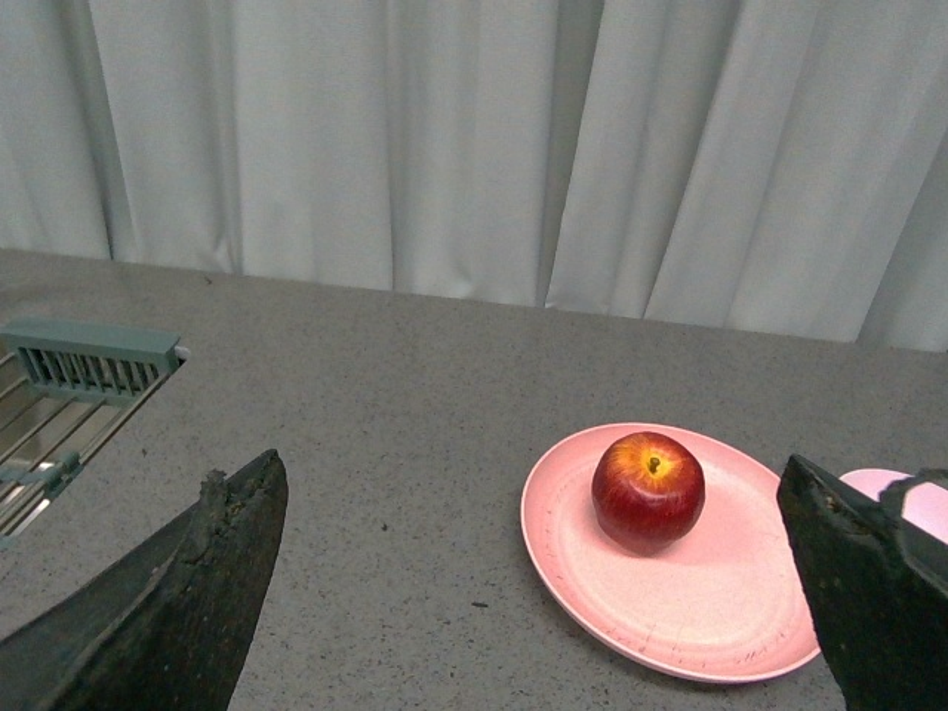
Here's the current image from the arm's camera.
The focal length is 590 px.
To slide the apple away from the centre of the photo, which side of it should I push, left or right?
=> Left
Hooking the apple and towing it rightward across the picture would take it which way, toward the centre or away from the centre?
=> Away from the centre
